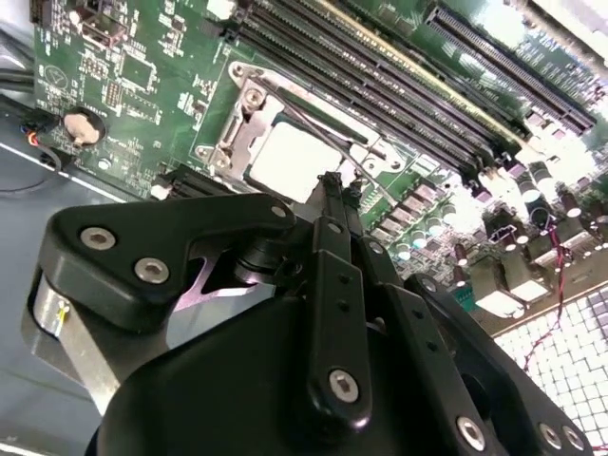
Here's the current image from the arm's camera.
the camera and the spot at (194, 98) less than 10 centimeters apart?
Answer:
No.
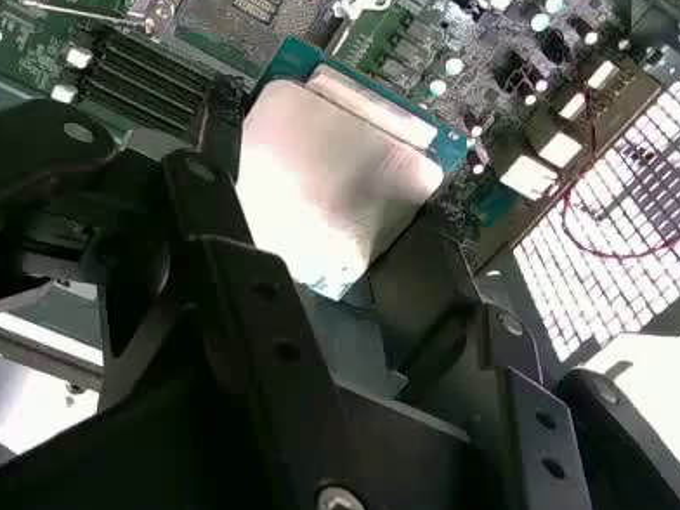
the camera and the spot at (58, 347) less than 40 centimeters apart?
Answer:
Yes.
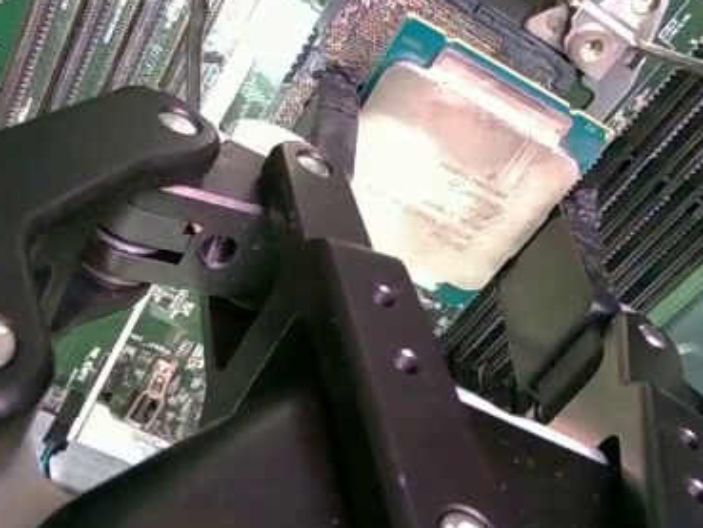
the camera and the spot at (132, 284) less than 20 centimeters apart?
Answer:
Yes.
